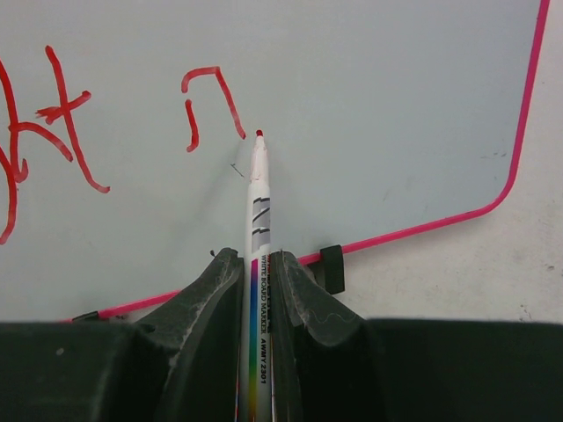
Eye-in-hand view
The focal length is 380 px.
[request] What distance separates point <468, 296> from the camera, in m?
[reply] 0.264 m
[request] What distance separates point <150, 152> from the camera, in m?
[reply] 0.181 m
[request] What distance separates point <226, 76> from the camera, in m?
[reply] 0.177 m
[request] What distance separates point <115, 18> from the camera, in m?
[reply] 0.154 m
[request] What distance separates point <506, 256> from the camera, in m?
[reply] 0.281 m
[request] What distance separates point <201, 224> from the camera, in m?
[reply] 0.205 m
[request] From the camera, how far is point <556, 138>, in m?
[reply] 0.334 m
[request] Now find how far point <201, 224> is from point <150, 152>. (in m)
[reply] 0.047 m
